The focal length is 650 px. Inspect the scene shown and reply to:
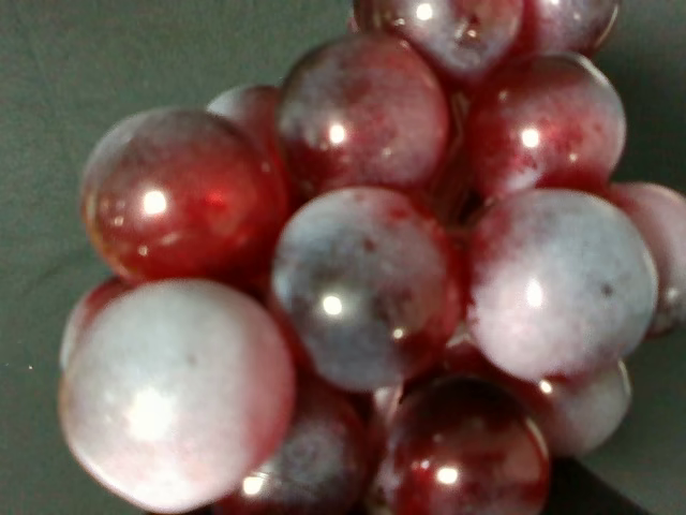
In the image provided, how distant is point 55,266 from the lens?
275 mm

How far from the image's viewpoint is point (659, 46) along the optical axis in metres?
0.24

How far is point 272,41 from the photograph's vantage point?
249mm

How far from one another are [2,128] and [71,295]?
0.237 ft

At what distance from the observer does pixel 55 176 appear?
26.5 centimetres

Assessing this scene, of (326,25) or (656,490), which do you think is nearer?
(326,25)

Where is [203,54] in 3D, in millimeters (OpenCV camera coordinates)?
(-56, -79, 251)

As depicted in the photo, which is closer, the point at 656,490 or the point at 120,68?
the point at 120,68

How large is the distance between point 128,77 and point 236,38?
0.04 meters

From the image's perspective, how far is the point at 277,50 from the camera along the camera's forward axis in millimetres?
250

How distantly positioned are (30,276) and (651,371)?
0.26m

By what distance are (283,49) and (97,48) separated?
2.83 inches

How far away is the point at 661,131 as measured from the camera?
0.823 ft

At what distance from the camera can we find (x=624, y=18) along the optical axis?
0.794 feet

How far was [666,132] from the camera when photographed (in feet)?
0.82

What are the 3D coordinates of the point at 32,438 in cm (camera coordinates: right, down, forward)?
(-14.3, 8.0, 29.7)

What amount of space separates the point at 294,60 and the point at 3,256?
14.6 centimetres

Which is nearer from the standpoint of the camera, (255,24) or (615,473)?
(255,24)

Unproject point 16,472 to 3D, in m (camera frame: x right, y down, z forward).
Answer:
(-0.153, 0.097, 0.302)

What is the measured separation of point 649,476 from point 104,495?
246 millimetres

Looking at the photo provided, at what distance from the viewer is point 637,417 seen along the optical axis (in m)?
0.28
